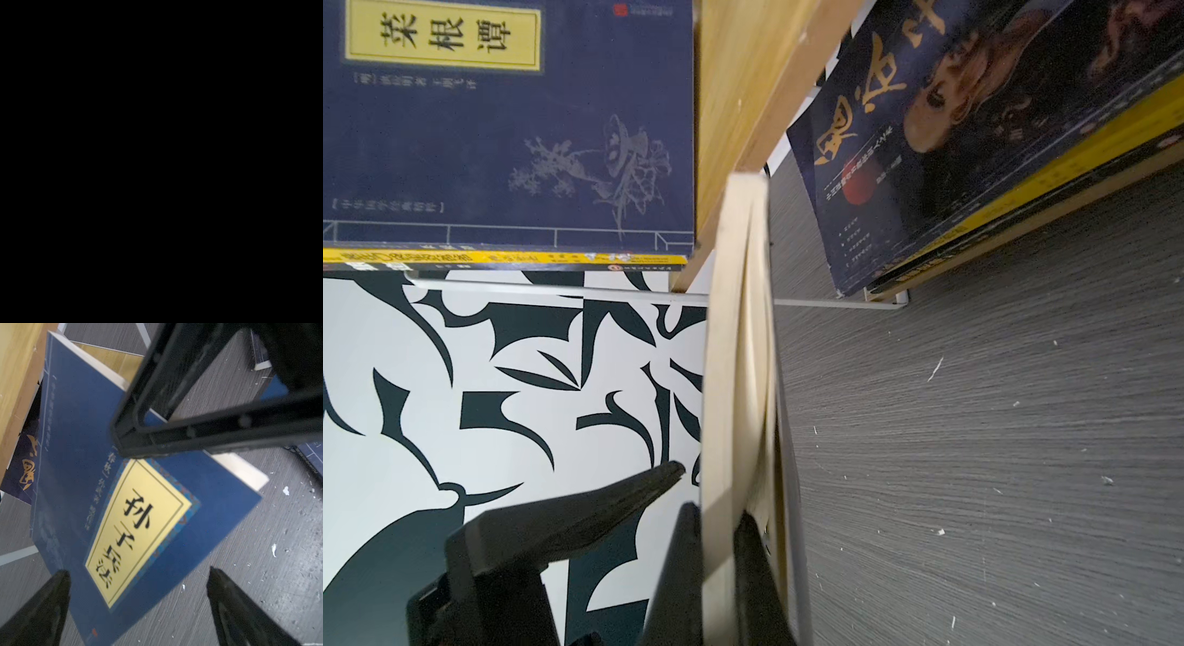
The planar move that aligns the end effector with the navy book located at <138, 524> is 0 inches right and 1 inch up.
